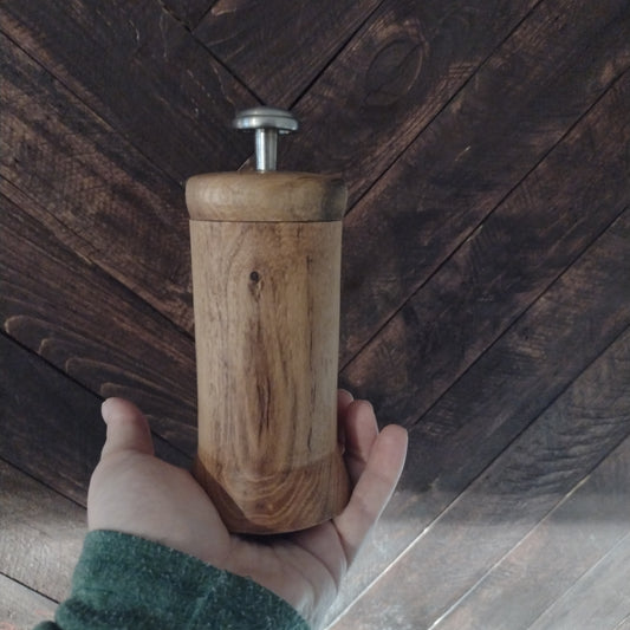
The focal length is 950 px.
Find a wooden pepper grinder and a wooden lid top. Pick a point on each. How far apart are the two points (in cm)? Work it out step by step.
Wooden pepper grinder: at (267, 338), depth ≈ 36.6 cm
Wooden lid top: at (265, 196), depth ≈ 35.0 cm
Difference in the image plane ≈ 5.3 cm
Depth difference = 36.6 − 35.0 = 1.6 cm
Distance = √(difference in the image plane² + depth difference²) = √(5.3² + 1.6²) = 5.5 cm
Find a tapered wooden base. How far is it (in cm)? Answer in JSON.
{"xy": [275, 495], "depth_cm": 38.0}
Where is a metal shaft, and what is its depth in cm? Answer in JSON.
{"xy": [266, 131], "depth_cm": 36.9}
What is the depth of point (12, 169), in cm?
44.8
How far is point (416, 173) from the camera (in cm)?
48.1
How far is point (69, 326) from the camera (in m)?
0.474
